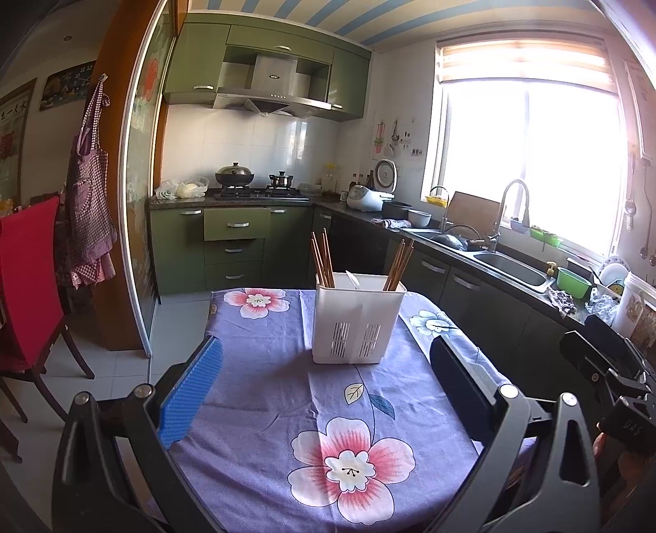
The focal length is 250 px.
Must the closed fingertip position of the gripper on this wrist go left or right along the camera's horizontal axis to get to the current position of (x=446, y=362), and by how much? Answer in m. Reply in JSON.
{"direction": "right", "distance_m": 0.052}

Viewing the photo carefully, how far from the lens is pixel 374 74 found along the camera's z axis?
1861 mm

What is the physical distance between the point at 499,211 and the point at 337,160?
1.82 meters

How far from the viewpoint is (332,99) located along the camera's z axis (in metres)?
1.86

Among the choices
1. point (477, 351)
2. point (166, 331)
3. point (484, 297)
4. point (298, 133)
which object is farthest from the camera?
point (298, 133)

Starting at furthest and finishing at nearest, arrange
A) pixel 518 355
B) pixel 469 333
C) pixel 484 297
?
pixel 469 333 > pixel 484 297 > pixel 518 355

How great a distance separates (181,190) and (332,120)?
166.0 centimetres

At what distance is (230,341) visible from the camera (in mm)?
460

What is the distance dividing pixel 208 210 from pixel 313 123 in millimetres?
1473

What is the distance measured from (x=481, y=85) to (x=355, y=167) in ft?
4.64

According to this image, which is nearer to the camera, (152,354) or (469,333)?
(469,333)

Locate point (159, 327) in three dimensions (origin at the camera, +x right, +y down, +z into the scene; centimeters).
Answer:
(-115.6, 41.2, 144.6)

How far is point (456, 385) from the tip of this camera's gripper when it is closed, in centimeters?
7.2

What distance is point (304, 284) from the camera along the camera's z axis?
2.26 m

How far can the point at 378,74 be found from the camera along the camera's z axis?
1839 millimetres

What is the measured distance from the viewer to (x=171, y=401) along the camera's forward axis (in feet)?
0.22

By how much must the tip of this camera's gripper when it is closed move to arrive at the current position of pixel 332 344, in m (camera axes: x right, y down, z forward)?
(0.012, 0.095, 0.289)

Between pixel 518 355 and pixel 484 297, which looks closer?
pixel 518 355

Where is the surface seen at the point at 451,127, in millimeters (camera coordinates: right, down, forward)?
(948, -1065, 1521)

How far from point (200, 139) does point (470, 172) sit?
2.21 m

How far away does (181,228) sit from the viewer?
155.4 centimetres

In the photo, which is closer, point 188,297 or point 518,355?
point 518,355

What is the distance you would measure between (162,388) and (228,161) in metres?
2.36

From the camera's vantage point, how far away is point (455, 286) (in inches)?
37.37

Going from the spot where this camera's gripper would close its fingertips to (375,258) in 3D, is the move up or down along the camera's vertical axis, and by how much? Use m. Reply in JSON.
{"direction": "up", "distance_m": 0.089}

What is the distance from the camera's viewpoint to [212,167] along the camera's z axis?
198.1 cm

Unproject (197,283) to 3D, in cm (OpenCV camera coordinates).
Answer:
(-100.2, 12.0, 178.8)
